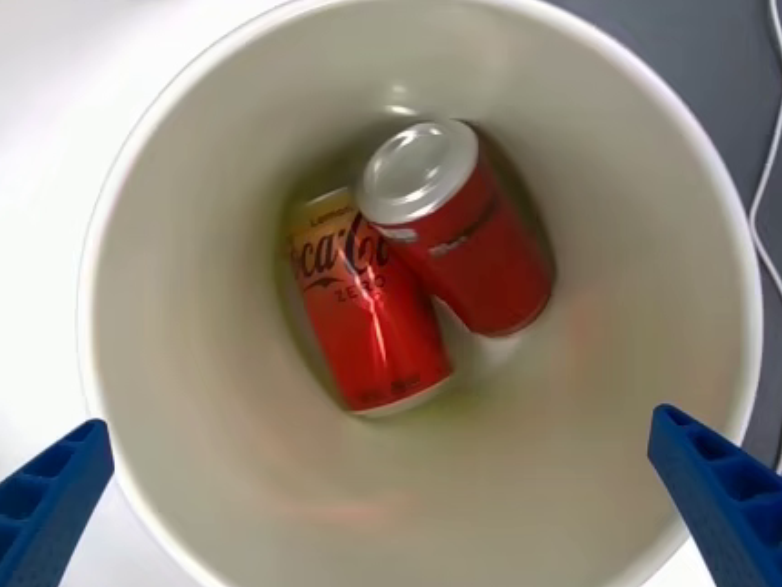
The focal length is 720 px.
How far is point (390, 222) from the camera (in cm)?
34.6
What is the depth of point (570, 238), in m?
0.354
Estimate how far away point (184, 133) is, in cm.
23.6
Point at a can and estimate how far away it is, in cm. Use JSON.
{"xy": [441, 198], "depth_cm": 33.8}
